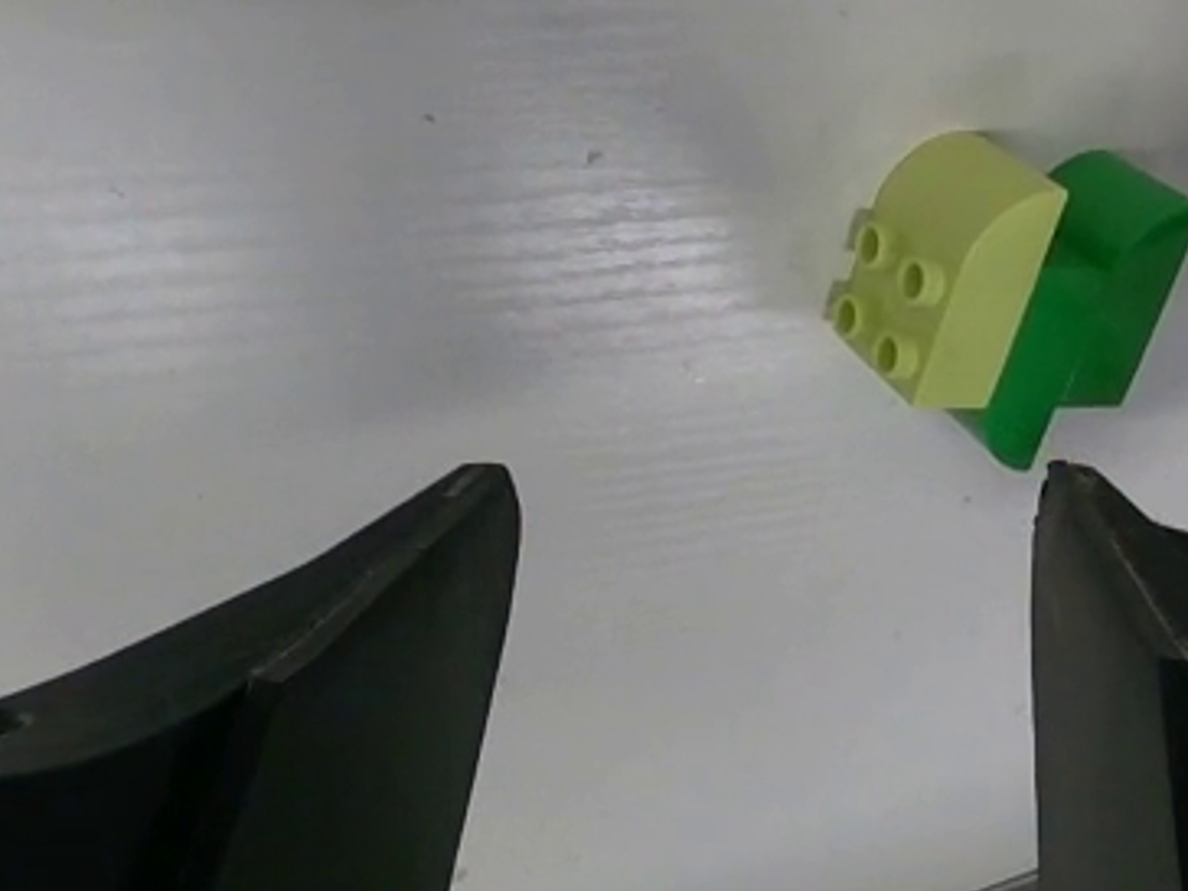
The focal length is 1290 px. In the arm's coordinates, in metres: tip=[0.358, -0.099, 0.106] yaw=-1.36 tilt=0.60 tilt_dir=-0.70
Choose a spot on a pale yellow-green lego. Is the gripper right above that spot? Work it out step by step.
Pale yellow-green lego: pixel (951, 246)
Going straight down, the gripper lands at: (489, 210)
Error right in the image ≈ 0.078 m
Error up in the image ≈ -0.012 m
Image right, in the arm's axes = (cos(yaw), sin(yaw)) = (cos(-1.36), sin(-1.36)) = (0.209, -0.978)
Image up, in the arm's axes = (-sin(yaw), cos(yaw)) = (0.978, 0.209)
Move = error right × image right + error up × image up = 0.078 × (0.209, -0.978) + (-0.012) × (0.978, 0.209) = (0.005, -0.079) m
Target = tip + move = (0.358, -0.099) + (0.005, -0.079) = (0.363, -0.178) m
Distance to move = √(0.005² + (-0.079)²) = 0.079 m
Lined up (within 0.02 m)? 0.079 ≥ 0.02, so no
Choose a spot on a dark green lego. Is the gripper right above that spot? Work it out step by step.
Dark green lego: pixel (1124, 233)
Going straight down, the gripper lands at: (489, 210)
Error right in the image ≈ 0.118 m
Error up in the image ≈ -0.016 m
Image right, in the arm's axes = (cos(yaw), sin(yaw)) = (cos(-1.36), sin(-1.36)) = (0.209, -0.978)
Image up, in the arm's axes = (-sin(yaw), cos(yaw)) = (0.978, 0.209)
Move = error right × image right + error up × image up = 0.118 × (0.209, -0.978) + (-0.016) × (0.978, 0.209) = (0.009, -0.119) m
Target = tip + move = (0.358, -0.099) + (0.009, -0.119) = (0.367, -0.218) m
Distance to move = √(0.009² + (-0.119)²) = 0.119 m
Lined up (within 0.02 m)? 0.119 ≥ 0.02, so no
